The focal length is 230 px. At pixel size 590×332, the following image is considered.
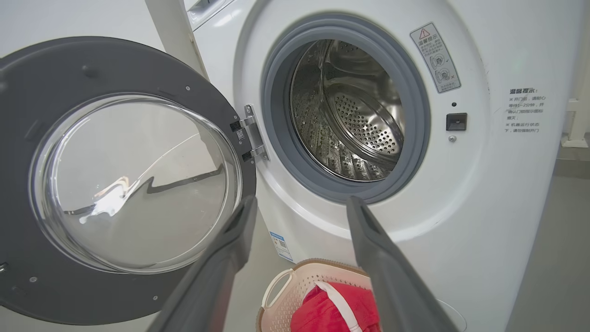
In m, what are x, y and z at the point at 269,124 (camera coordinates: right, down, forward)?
(-0.054, -0.088, 0.496)

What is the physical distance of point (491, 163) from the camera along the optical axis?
0.255 m

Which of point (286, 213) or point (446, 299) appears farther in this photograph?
point (286, 213)

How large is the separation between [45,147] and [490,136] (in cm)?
60.8

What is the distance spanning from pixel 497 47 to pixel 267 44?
0.330 metres

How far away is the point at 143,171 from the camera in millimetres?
397

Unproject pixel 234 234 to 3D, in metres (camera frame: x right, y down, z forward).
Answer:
(-0.021, 0.024, 0.078)

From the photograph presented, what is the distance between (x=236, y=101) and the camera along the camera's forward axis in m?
0.511

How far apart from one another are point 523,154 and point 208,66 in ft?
1.806

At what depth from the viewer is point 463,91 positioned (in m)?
0.257

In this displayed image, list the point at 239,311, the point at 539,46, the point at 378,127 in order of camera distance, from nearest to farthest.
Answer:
the point at 539,46, the point at 239,311, the point at 378,127

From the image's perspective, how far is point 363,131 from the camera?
0.704 metres

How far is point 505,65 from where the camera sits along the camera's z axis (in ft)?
0.693

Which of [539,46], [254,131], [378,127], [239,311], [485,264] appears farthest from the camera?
[378,127]

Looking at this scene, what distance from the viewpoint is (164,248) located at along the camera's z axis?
0.434 m

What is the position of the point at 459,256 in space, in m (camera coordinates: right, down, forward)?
(0.248, 0.137, 0.331)

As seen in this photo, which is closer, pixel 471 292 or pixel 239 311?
pixel 471 292

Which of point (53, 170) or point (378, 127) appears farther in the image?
point (378, 127)

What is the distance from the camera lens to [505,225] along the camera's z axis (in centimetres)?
27.2

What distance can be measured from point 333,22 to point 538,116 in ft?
0.863

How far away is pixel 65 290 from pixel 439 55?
651 mm

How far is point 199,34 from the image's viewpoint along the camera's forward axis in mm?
466

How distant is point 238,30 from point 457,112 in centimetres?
37.4
